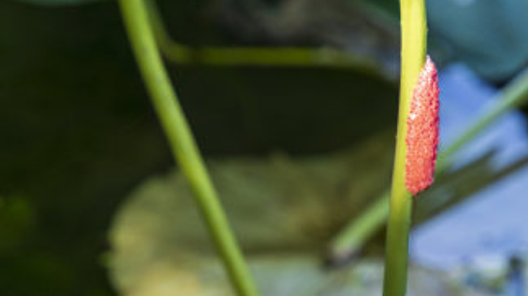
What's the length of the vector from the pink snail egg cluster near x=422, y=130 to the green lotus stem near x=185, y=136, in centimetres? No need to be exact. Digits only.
24
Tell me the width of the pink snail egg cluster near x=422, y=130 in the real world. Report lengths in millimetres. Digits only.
11
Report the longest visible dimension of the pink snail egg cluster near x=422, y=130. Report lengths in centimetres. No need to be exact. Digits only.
5
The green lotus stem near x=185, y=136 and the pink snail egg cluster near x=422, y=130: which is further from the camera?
green lotus stem
